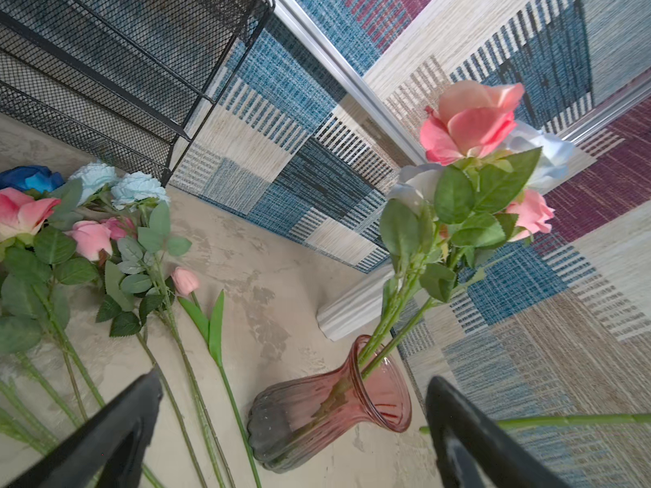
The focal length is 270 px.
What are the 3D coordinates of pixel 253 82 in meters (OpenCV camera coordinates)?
(-0.131, -0.273, 0.475)

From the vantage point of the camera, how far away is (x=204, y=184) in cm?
58.2

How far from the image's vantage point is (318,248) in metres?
0.860

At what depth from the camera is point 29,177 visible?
0.992ft

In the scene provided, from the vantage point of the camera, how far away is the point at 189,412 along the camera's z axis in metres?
0.346

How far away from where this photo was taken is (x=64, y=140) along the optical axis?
0.412 metres

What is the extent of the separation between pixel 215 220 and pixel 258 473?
0.431 meters

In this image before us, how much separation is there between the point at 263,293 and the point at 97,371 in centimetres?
30.9

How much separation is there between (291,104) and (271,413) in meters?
0.496

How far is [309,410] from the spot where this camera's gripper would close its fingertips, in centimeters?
29.0

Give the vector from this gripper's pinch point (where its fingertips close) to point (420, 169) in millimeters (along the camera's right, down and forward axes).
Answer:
(103, -118, 185)

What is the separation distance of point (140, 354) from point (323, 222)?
1.786 ft

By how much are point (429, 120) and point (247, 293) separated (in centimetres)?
42.7

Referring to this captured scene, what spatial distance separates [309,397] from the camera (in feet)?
1.151

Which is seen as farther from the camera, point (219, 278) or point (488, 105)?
point (219, 278)

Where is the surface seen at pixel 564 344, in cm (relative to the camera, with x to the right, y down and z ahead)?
(52.8, 20.9, 68.2)

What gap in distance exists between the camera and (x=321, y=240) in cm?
84.1

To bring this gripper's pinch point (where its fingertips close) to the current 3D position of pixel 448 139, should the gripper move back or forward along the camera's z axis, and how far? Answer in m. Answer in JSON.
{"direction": "forward", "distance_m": 0.146}

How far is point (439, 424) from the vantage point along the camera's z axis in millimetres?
94

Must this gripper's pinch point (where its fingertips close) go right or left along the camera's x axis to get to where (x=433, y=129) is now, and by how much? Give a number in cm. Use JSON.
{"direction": "right", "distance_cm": 10.2}

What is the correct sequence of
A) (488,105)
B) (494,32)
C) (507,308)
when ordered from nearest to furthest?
(488,105)
(494,32)
(507,308)

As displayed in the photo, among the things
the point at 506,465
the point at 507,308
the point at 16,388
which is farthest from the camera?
the point at 507,308

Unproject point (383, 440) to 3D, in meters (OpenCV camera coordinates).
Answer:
(0.118, 0.385, 0.599)

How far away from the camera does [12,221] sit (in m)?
0.260

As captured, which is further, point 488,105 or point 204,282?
point 204,282

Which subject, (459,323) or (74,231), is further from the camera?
(459,323)

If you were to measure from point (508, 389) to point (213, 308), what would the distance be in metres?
0.722
